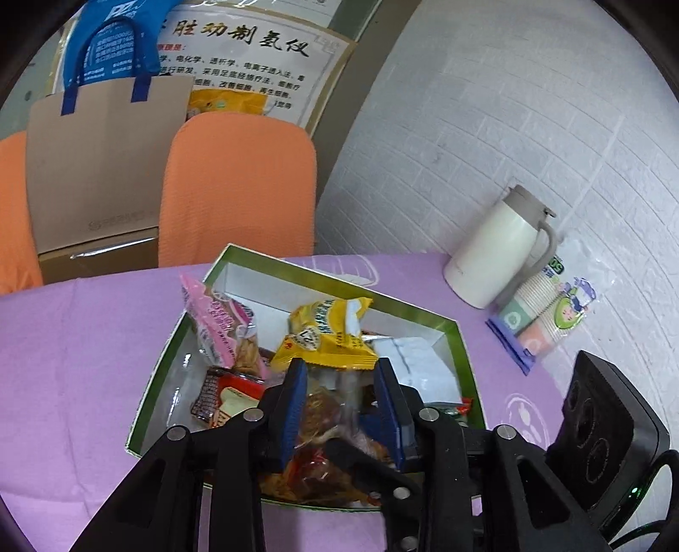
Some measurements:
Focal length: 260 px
(1) Relative to the camera, is point (349,483) farther off than point (279,429)?
(A) Yes
(B) No
Solution: (A) Yes
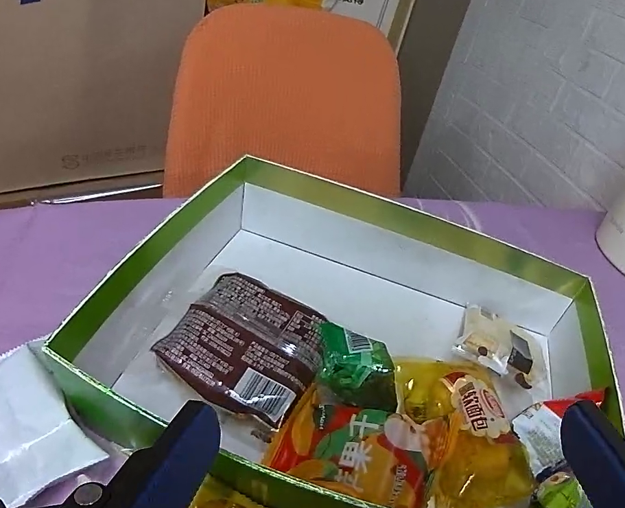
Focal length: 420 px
(2) Relative to the camera, is point (180,220) farther off than point (339,239)?
(A) No
(B) Yes
Solution: (A) No
